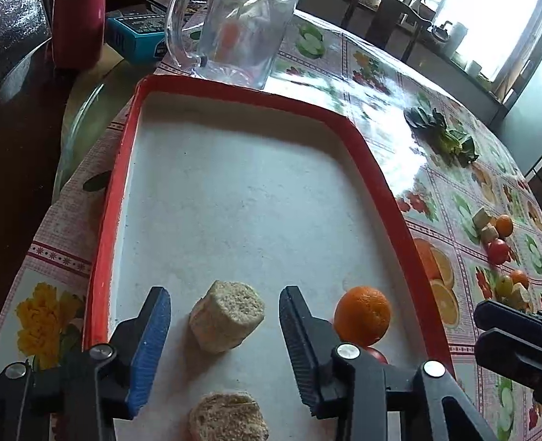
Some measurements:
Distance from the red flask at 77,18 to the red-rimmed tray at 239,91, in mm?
It comes to 229 mm.
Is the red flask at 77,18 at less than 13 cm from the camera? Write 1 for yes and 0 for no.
0
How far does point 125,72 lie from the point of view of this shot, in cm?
26.8 cm from the camera.
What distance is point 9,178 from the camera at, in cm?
About 17.5 cm.
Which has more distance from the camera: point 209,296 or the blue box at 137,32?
the blue box at 137,32
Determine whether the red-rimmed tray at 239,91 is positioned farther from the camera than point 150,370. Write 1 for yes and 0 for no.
1
